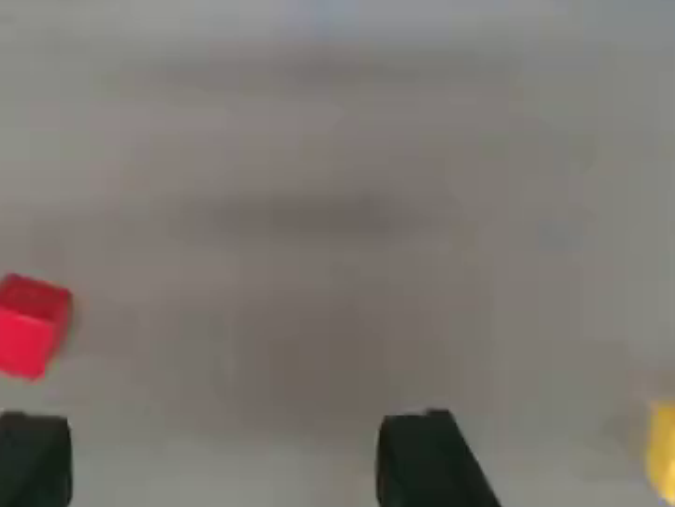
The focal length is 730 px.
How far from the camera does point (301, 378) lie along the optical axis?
0.554m

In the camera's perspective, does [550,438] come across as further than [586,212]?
Yes

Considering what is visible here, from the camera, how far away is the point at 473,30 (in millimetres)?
465

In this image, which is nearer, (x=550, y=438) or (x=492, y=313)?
(x=492, y=313)

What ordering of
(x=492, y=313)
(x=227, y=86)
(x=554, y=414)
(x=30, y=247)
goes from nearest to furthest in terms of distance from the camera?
(x=227, y=86)
(x=30, y=247)
(x=492, y=313)
(x=554, y=414)

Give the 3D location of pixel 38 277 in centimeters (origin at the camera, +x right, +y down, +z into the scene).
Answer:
(-21.7, 1.8, 51.0)

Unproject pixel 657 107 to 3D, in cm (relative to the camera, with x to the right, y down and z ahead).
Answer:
(21.2, -9.8, 49.2)

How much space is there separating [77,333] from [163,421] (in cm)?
9.7

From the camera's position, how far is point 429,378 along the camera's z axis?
1.838ft

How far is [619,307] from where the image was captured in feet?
1.798

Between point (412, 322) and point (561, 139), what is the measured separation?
0.546 ft

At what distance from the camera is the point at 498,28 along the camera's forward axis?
46.5 cm

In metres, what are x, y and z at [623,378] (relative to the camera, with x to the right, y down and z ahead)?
(0.214, 0.093, 0.571)

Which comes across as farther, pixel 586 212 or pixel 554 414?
pixel 554 414

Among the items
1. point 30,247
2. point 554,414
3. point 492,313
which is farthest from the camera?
point 554,414

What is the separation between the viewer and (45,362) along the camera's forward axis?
0.487 m

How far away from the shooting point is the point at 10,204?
1.602 feet

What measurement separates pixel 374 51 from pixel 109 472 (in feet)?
1.264

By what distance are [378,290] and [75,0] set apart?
0.940 ft

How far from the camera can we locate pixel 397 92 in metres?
0.477

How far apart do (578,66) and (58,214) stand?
36.6cm

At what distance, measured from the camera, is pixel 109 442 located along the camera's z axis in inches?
22.27

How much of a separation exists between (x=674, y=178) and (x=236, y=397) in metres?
0.350
